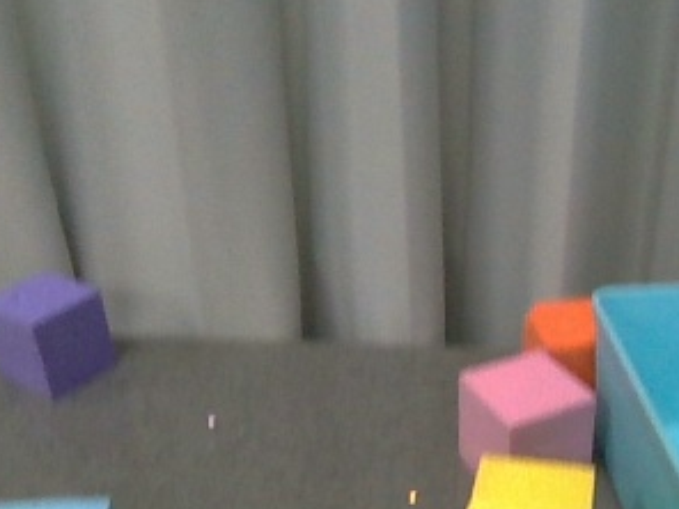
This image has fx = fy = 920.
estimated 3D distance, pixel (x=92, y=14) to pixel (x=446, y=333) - 338 mm
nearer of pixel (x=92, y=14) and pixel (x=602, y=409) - pixel (x=602, y=409)
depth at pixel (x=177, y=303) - 733 mm
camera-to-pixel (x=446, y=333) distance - 725 mm
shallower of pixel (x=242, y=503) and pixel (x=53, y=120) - pixel (x=242, y=503)
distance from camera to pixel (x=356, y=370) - 665 mm
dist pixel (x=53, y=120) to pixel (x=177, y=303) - 158 mm
